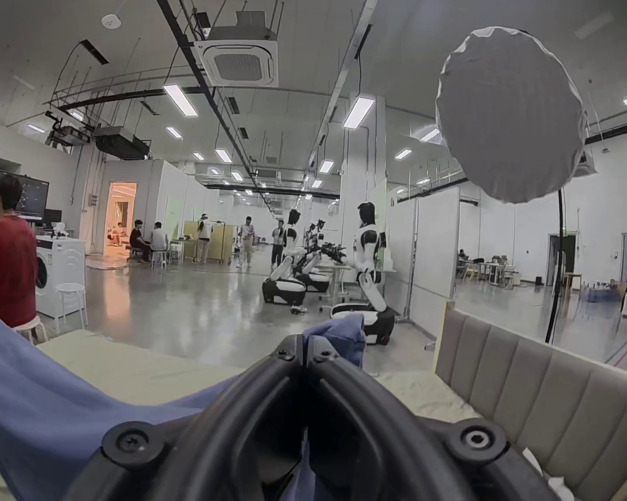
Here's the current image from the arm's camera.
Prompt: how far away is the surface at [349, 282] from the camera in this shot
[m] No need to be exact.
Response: 5.7 m

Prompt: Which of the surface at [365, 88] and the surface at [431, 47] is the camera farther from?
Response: The surface at [365, 88]

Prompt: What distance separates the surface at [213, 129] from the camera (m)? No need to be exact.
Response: 7.0 m

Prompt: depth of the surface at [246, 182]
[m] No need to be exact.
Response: 8.3 m

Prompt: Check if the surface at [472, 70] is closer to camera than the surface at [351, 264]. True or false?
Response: True

